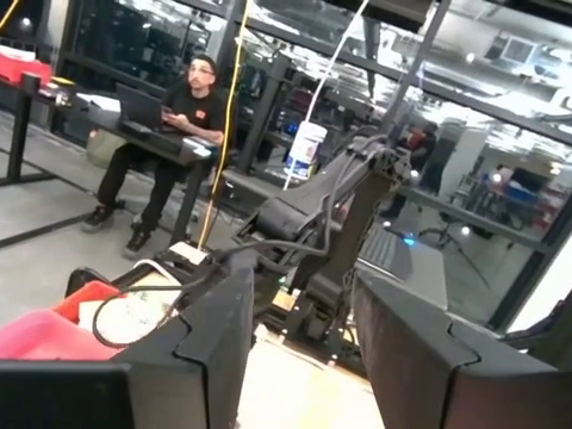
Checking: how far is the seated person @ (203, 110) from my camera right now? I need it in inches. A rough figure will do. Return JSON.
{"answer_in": 108}
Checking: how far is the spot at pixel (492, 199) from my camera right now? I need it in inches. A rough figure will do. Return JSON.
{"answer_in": 135}
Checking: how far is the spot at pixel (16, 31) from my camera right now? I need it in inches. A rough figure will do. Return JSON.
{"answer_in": 141}
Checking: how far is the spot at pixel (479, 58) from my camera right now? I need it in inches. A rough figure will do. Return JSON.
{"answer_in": 129}
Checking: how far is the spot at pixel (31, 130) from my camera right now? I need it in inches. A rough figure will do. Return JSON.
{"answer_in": 158}
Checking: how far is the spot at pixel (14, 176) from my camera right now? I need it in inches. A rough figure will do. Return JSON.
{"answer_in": 111}
